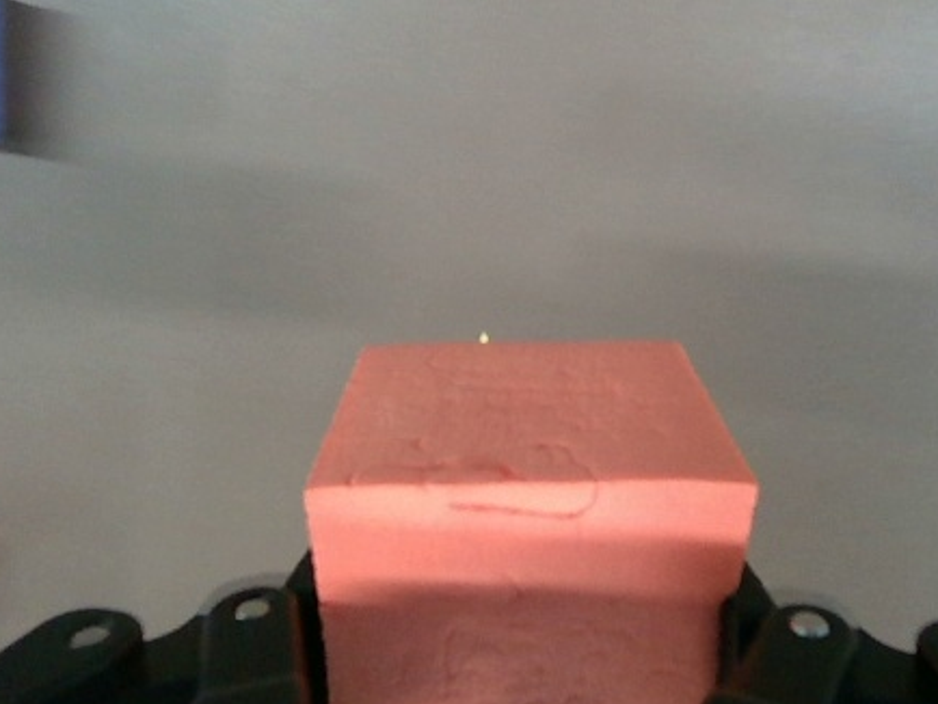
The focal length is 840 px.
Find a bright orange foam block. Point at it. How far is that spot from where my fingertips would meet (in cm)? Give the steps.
Where the fingertips would meet: at (531, 565), depth: about 16.4 cm
Bright orange foam block: at (530, 510), depth: about 11.4 cm
Forward = object depth - fingertip depth = 11.4 - 16.4 = -5.0 cm
Right of the fingertips: about 0.3 cm
Down from the fingertips: about -2.7 cm
Total distance = sqrt(forward^2 + right^2 + down^2) = sqrt((-5.0)^2 + 0.3^2 + (-2.7)^2) = 5.7 cm
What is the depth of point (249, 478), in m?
0.384
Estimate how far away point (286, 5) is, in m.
0.335
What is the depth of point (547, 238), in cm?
36.4
